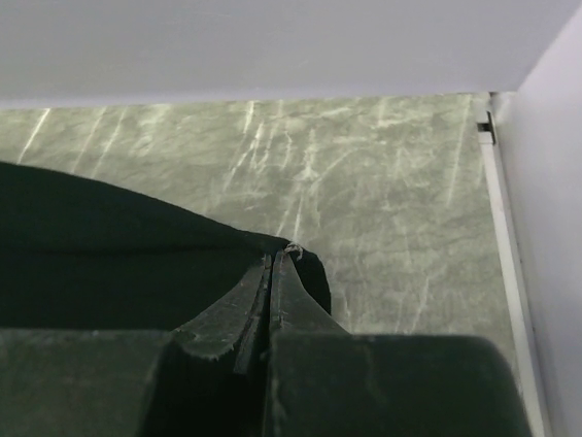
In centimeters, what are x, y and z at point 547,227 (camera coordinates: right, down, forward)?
(17.0, 0.6, 26.8)

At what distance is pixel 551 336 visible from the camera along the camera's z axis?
0.264 m

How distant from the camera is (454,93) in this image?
11.89 inches

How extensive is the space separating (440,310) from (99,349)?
24.9cm

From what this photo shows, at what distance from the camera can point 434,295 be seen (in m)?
0.256

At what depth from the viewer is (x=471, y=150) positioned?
0.938ft

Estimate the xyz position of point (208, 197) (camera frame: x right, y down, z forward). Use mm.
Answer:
(-58, -15, 284)

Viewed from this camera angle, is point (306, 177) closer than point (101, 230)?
No

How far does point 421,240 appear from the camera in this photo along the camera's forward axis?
0.877 feet

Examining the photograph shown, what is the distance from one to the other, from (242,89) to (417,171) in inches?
5.61

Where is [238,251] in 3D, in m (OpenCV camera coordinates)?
(-0.028, 0.018, 0.220)

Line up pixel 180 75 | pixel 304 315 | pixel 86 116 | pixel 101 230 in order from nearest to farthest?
pixel 304 315 → pixel 101 230 → pixel 180 75 → pixel 86 116

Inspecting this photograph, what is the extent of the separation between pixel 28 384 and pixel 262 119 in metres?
0.284

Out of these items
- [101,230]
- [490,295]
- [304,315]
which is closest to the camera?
[304,315]

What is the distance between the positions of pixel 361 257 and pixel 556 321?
132 millimetres

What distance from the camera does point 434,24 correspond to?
24.4cm

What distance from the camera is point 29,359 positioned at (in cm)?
3.3

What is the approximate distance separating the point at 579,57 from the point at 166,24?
24.7 centimetres

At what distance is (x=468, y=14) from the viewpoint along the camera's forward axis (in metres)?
0.237

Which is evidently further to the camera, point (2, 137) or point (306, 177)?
point (2, 137)

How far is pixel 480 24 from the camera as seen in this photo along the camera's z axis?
244 millimetres

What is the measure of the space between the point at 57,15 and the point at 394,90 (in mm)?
227

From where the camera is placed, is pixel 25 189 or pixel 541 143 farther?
pixel 541 143
